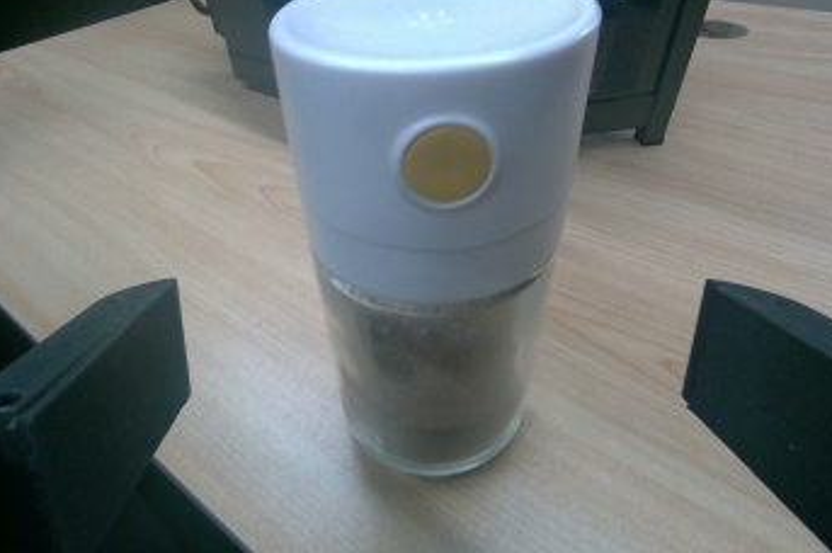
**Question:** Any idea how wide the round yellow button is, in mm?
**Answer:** 14 millimeters

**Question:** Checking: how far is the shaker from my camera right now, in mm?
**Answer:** 90 millimeters

